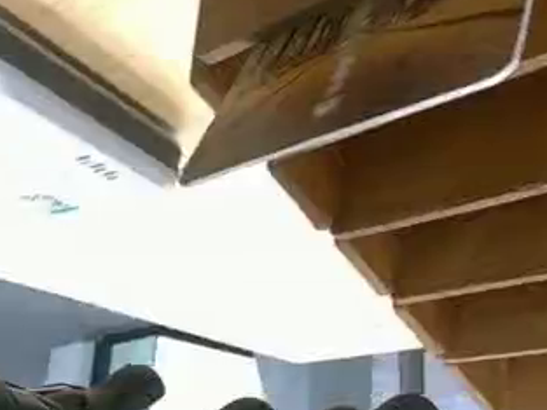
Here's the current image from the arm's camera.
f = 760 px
**Question:** Is the surface at 348,23 further back in the scene than the surface at 6,184? Return a boolean.
**Answer:** false

**Question:** Please verify whether the lens is less than 30 cm from the surface at 124,262. Return a boolean.
**Answer:** false

**Question:** Estimate how far from the lens the surface at 77,100 is. Answer in cm. Just the number.
**Answer:** 28.0

**Question:** I want the one farther from the camera, the surface at 270,267 or the surface at 91,47.
**Answer:** surface at 270,267

**Question:** How far does the camera sit from the surface at 117,46 in cm? Just the number.
**Answer:** 28.2

**Question:** how far the surface at 270,267 from the surface at 91,47
Answer in cm. Just the number.
**Answer:** 26.5

